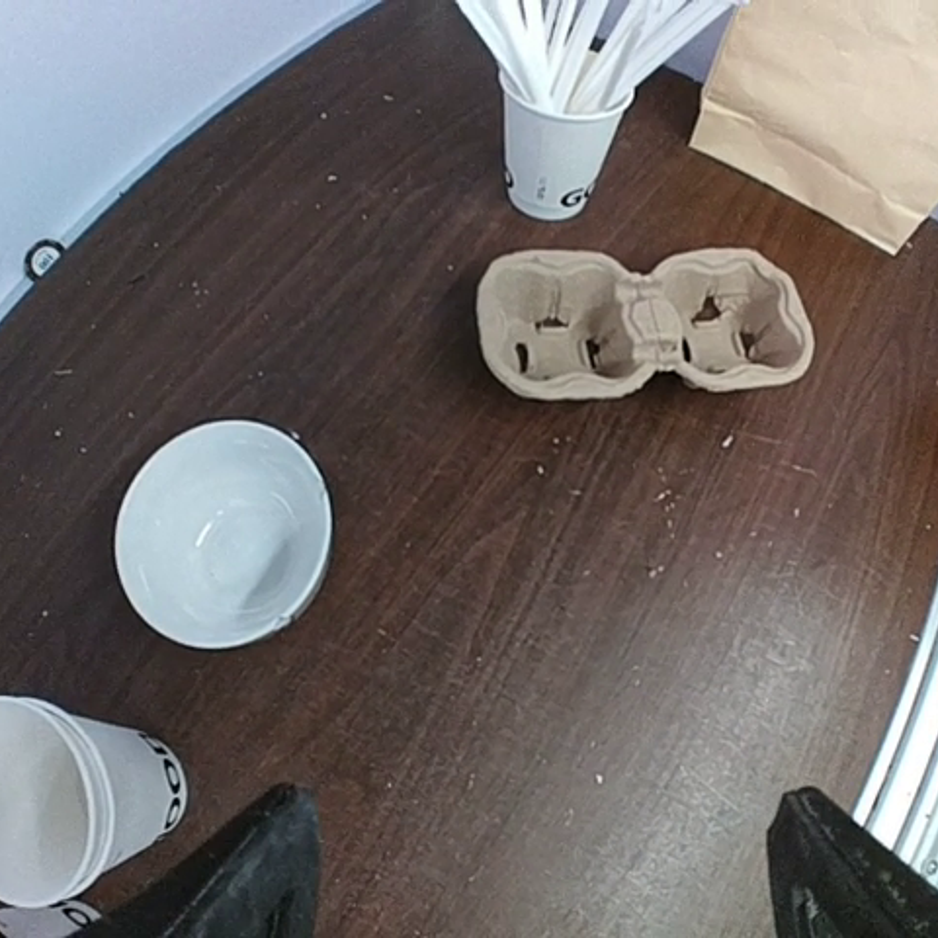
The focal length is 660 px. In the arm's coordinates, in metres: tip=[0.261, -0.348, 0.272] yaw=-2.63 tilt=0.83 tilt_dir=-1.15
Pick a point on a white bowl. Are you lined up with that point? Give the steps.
White bowl: at (223, 518)
Spot straight below the gripper: (493, 774)
Offset right in the picture ≈ -0.158 m
Offset up in the picture ≈ 0.128 m
Picture right, in the arm's axes = (cos(yaw), sin(yaw)) = (cos(-2.63), sin(-2.63)) = (-0.872, -0.490)
Picture up, in the arm's axes = (-sin(yaw), cos(yaw)) = (0.490, -0.872)
Move = offset right · picture right + offset up · picture up = -0.158 · (-0.872, -0.490) + 0.128 · (0.490, -0.872) = (0.200, -0.034) m
New position = tip + move = (0.261, -0.348) + (0.200, -0.034) = (0.461, -0.382) m
Distance to move = √(0.200² + (-0.034)²) = 0.203 m
Lined up (within 0.02 m)? 0.203 ≥ 0.02, so no
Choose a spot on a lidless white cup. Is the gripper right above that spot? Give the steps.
Lidless white cup: at (554, 151)
Spot straight below the gripper: (493, 774)
Offset right in the picture ≈ 0.022 m
Offset up in the picture ≈ 0.370 m
Picture right, in the arm's axes = (cos(yaw), sin(yaw)) = (cos(-2.63), sin(-2.63)) = (-0.872, -0.490)
Picture up, in the arm's axes = (-sin(yaw), cos(yaw)) = (0.490, -0.872)
Move = offset right · picture right + offset up · picture up = 0.022 · (-0.872, -0.490) + 0.370 · (0.490, -0.872) = (0.162, -0.333) m
New position = tip + move = (0.261, -0.348) + (0.162, -0.333) = (0.423, -0.681) m
Distance to move = √(0.162² + (-0.333)²) = 0.370 m
Lined up (within 0.02 m)? 0.370 ≥ 0.02, so no
